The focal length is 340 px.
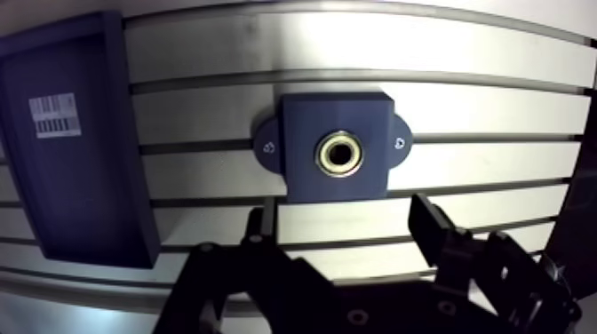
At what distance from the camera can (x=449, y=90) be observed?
237 millimetres

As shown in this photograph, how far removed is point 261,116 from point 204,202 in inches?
3.59

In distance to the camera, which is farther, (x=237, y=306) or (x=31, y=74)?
(x=237, y=306)

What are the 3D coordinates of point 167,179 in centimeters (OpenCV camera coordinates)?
(-9.6, 0.8, 26.6)

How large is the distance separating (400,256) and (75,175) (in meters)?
0.306

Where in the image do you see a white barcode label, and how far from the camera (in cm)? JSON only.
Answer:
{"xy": [54, 115], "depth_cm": 22.9}

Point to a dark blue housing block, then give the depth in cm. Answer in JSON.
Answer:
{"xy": [302, 125], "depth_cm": 22.2}

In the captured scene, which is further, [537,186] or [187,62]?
[537,186]

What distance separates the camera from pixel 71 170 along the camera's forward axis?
251mm

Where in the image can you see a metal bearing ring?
[340,153]

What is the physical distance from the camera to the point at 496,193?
28.1cm

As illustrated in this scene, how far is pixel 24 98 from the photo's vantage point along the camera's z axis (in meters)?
0.220

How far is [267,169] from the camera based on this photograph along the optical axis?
0.827 feet

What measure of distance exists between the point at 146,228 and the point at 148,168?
0.050 m

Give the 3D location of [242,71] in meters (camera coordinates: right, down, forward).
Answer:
(-0.029, -0.068, 0.228)

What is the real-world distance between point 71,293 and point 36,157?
18.2 cm

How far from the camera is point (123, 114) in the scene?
8.73 inches

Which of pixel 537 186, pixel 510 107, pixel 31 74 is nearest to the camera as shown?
pixel 31 74

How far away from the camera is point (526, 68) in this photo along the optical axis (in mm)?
226

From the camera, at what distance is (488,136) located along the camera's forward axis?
0.259 metres
